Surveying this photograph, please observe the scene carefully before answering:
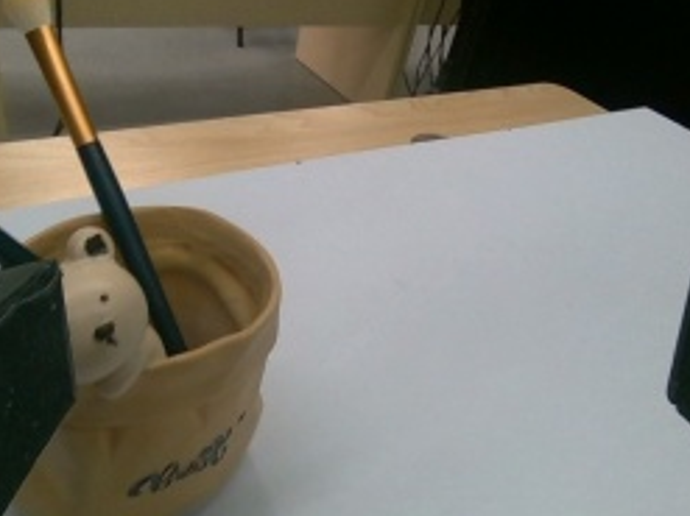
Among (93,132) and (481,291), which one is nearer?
(93,132)

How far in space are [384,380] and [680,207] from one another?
0.306 metres

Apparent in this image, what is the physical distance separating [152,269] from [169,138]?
0.854 feet

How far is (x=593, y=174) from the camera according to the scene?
460 millimetres

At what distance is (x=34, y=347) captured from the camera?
7.9 cm

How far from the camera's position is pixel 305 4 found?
1.656 m

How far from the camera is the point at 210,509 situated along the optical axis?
0.196 meters

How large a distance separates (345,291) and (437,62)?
1715 millimetres

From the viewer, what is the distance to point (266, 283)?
0.591 feet

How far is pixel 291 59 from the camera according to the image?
2.364 m

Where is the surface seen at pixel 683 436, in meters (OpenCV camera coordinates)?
(0.147, 0.078, 0.271)

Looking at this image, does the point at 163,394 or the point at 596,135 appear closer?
the point at 163,394

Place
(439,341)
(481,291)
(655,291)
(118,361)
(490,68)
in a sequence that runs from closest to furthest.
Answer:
1. (118,361)
2. (439,341)
3. (481,291)
4. (655,291)
5. (490,68)

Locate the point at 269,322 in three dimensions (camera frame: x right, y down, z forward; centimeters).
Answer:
(-2.1, 1.8, 16.6)

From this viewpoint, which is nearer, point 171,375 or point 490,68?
point 171,375

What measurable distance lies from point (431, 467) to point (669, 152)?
0.413 meters

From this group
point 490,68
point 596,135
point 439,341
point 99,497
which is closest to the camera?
point 99,497

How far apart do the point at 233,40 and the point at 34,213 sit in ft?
7.533

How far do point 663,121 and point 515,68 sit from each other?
36.43 inches

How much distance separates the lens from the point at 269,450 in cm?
21.8

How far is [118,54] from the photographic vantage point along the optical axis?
212.3 centimetres

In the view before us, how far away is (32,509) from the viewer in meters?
0.164

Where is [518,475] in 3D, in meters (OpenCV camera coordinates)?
(0.066, 0.084, 0.235)
